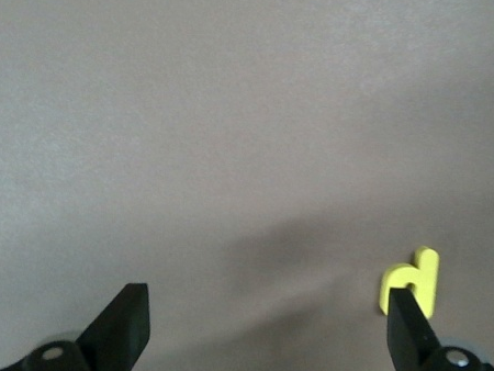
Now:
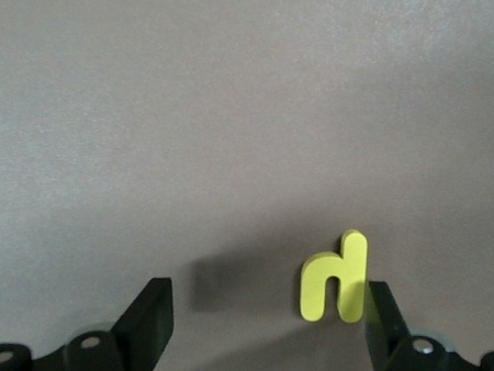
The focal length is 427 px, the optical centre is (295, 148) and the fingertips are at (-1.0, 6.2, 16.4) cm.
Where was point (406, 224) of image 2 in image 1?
[467, 243]
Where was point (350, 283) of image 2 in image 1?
[424, 289]
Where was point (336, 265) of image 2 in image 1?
[413, 274]
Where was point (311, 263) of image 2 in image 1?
[394, 272]
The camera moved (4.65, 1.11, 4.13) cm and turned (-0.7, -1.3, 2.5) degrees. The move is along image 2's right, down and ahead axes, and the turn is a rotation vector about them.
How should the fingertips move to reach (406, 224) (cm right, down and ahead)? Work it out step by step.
In image 1: (467, 243)
Lens distortion: small
With the camera's turn undone = (467, 243) rotated by (0.7, 1.3, -2.5) degrees = (482, 231)
Disparity in x = 482 - 406 = 76 px
Pixels from centre = 482 - 295 = 187 px
Depth = (focal length * move right - pixels from centre * move ahead) / disparity = (427 * 4.65 - 187 * 4.13) / 76 = (1985.55 - 772.31) / 76 = 1213.24 / 76 = 16.0 cm
Right of the camera = (x - centre x) * depth / focal length = (406 - 295) * 16.0 / 427 = 4.2 cm
Down from the camera = (y - centre y) * depth / focal length = (224 - 148) * 16.0 / 427 = 2.8 cm
Offset = (right, down, depth) - fingertips = (4.2, 2.8, 16.0) - (-1.0, 6.2, 16.4) = (5.2, -3.4, -0.4) cm
Between the fingers? no
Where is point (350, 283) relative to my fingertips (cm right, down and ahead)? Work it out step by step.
In image 1: (424, 289)
Lens distortion: small
With the camera's turn undone = (424, 289) rotated by (0.7, 1.3, -2.5) degrees = (440, 278)
Disparity in x = 440 - 350 = 90 px
Pixels from centre = 440 - 295 = 145 px
Depth = (focal length * move right - pixels from centre * move ahead) / disparity = (427 * 4.65 - 145 * 4.13) / 90 = (1985.55 - 598.85) / 90 = 1386.7 / 90 = 15.4 cm
Right of the camera = (x - centre x) * depth / focal length = (350 - 295) * 15.4 / 427 = 2.0 cm
Down from the camera = (y - centre y) * depth / focal length = (283 - 148) * 15.4 / 427 = 4.9 cm
Offset = (right, down, depth) - fingertips = (2.0, 4.9, 15.4) - (-1.0, 6.2, 16.4) = (3.0, -1.3, -1.0) cm
Between the fingers? maybe
